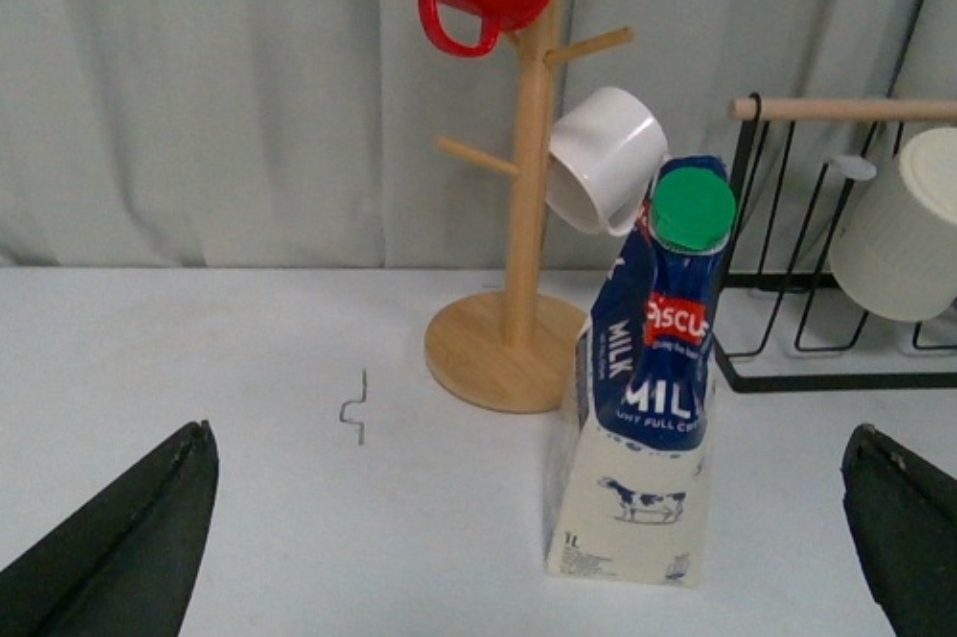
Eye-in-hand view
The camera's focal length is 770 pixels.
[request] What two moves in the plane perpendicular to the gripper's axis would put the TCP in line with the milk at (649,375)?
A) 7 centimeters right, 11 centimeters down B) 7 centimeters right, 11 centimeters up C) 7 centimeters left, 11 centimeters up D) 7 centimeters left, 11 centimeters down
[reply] A) 7 centimeters right, 11 centimeters down
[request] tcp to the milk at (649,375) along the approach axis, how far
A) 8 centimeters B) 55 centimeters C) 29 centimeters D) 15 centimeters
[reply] D) 15 centimeters
